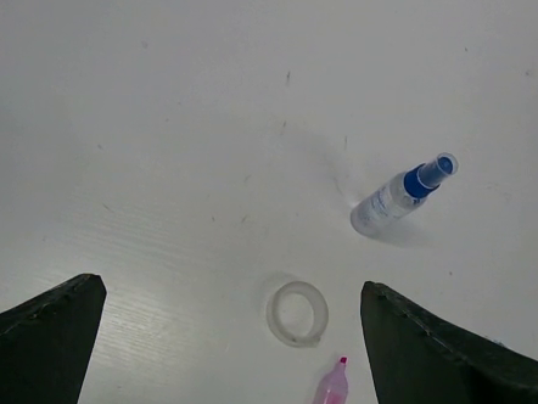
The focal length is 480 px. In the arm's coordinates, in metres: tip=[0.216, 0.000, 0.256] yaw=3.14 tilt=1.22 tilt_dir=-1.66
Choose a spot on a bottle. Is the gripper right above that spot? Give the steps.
Bottle: at (407, 191)
Going straight down, the gripper lands at: (168, 353)
Gap right in the image ≈ 0.164 m
Gap up in the image ≈ 0.115 m
Image right, in the arm's axes = (cos(yaw), sin(yaw)) = (cos(3.14), sin(3.14)) = (-1.000, 0.002)
Image up, in the arm's axes = (-sin(yaw), cos(yaw)) = (-0.002, -1.000)
Move = gap right × image right + gap up × image up = 0.164 × (-1.000, 0.002) + 0.115 × (-0.002, -1.000) = (-0.164, -0.115) m
Goal = tip + move = (0.216, 0.000) + (-0.164, -0.115) = (0.052, -0.115) m
Distance to move = √((-0.164)² + (-0.115)²) = 0.200 m
Lined up (within 0.02 m)? 0.200 ≥ 0.02, so no
